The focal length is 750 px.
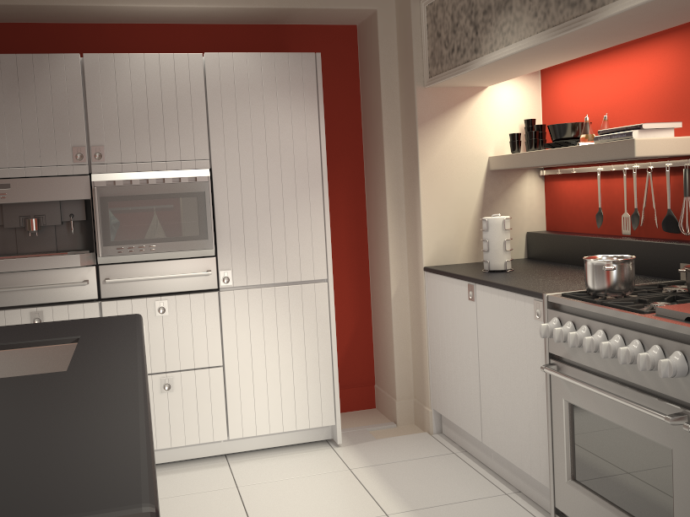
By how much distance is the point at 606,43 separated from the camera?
3.25m

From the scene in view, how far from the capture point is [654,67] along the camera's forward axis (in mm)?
3607

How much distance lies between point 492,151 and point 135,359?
2.95 m

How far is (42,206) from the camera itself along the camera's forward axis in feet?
13.0

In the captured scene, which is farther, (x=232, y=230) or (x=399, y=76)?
(x=399, y=76)

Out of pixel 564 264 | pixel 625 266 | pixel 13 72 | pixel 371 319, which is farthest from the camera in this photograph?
pixel 371 319

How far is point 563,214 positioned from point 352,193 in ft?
4.56

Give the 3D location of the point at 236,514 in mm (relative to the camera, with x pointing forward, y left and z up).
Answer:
(3547, 508, -1202)

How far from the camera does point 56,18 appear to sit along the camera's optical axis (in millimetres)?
4343

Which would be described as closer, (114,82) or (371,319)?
(114,82)

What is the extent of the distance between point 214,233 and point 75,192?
78cm

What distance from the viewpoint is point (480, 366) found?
3.84m

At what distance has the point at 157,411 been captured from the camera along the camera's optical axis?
407 centimetres

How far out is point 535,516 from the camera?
337 centimetres

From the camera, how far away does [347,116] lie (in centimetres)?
500

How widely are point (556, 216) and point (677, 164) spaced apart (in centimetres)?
113

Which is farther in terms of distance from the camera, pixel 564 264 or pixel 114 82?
pixel 564 264

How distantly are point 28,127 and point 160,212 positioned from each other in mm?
782

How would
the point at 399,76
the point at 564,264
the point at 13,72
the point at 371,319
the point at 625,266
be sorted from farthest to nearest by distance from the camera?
the point at 371,319 → the point at 399,76 → the point at 564,264 → the point at 13,72 → the point at 625,266

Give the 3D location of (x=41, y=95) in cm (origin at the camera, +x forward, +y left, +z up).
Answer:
(379, 155, 83)

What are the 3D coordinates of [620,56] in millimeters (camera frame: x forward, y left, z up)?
(3844, -1417, 1040)

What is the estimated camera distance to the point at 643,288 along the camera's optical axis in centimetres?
316

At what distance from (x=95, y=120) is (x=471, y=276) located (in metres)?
2.12
